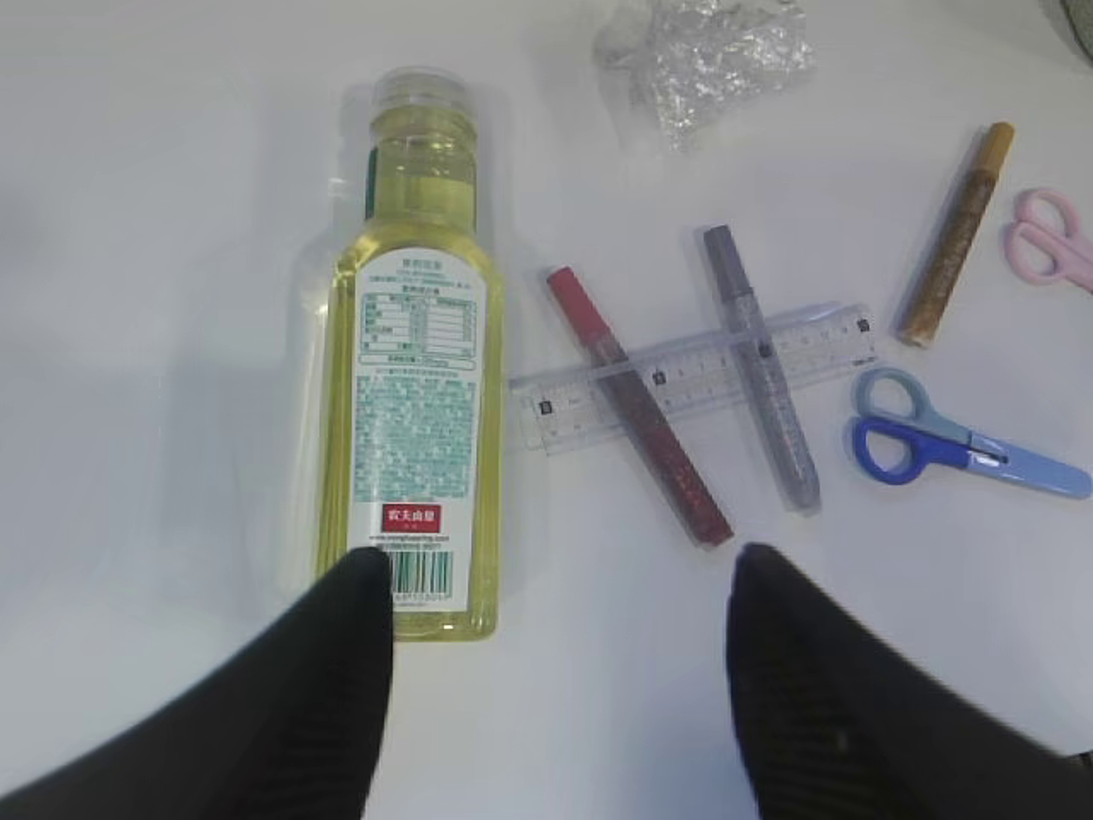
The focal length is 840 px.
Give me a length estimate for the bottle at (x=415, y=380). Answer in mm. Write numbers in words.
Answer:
Two hundred two millimetres.
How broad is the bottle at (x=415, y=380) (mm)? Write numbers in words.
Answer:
Fifty-eight millimetres.
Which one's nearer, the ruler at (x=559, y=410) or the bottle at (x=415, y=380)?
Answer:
The bottle.
